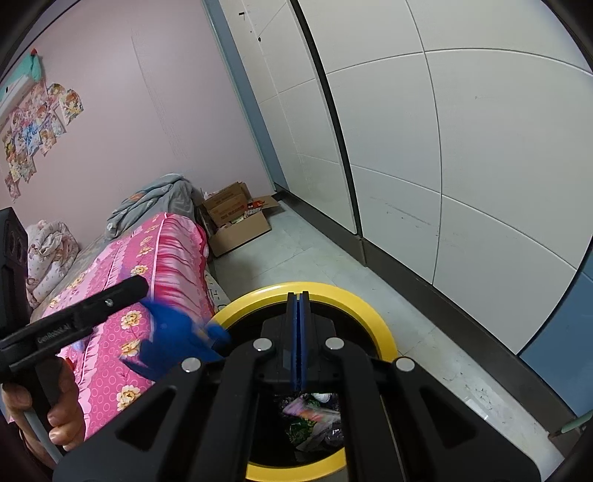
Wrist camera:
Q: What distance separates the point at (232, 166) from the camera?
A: around 166 cm
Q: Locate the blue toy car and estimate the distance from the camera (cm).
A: I don't see the blue toy car anywhere in the frame.
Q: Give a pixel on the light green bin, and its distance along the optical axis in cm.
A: I can't find the light green bin in this picture.
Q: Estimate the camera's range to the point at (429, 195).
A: around 47 cm
